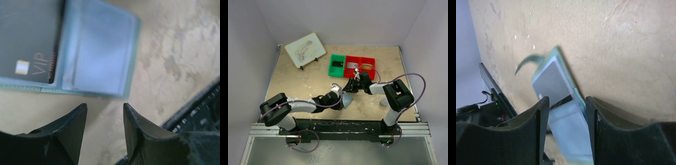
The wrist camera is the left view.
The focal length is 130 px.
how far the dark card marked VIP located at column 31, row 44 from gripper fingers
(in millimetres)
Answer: About 93 millimeters from the dark card marked VIP located at column 31, row 44.
